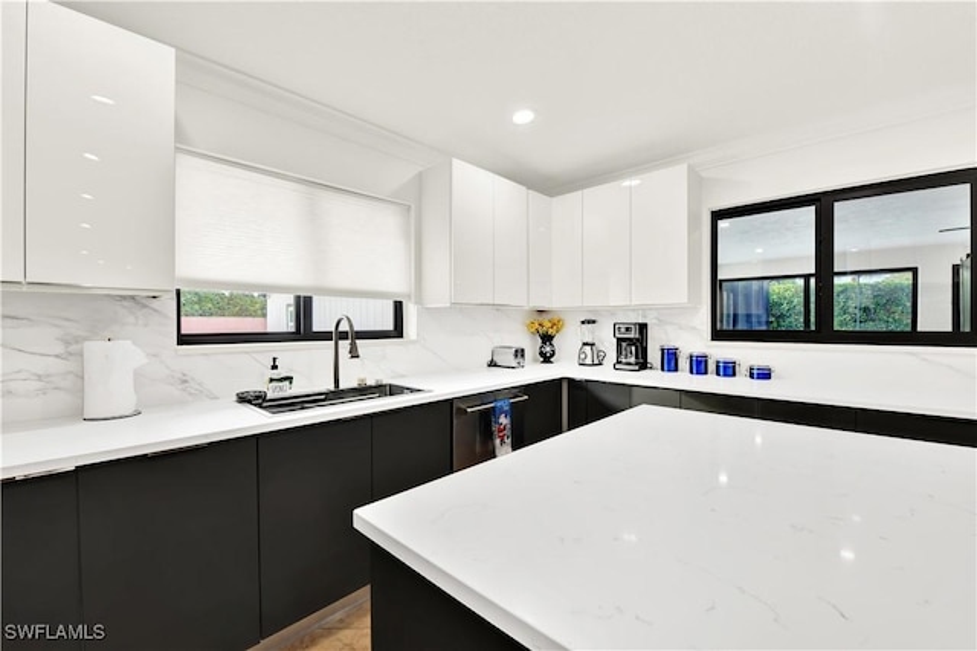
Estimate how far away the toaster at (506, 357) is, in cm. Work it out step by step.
Edges: (490, 355), (525, 358)
Physical size ≈ 27.6 cm
Size in pixels = √((525 - 490)² + (358 - 355)²) = 35 px
Focal length ≈ 430 px
Depth = focal length · physical size / size in pixels = 430 · 27.6 / 35 = 339.1 cm
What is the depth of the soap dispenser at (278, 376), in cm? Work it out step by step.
Edges: (276, 356), (276, 393)
Physical size ≈ 18.9 cm
Size in pixels = 393 - 356 = 37 px
Depth = focal length · physical size / size in pixels = 430 · 18.9 / 37 = 219.6 cm
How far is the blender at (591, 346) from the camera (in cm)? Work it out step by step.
Edges: (594, 319), (591, 366)
Physical size ≈ 38.7 cm
Size in pixels = √((594 - 591)² + (366 - 319)²) = 47 px
Depth = focal length · physical size / size in pixels = 430 · 38.7 / 47 = 354.1 cm
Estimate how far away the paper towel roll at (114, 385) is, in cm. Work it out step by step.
Edges: (114, 339), (114, 419)
Physical size ≈ 30.6 cm
Size in pixels = 419 - 339 = 80 px
Depth = focal length · physical size / size in pixels = 430 · 30.6 / 80 = 164.5 cm
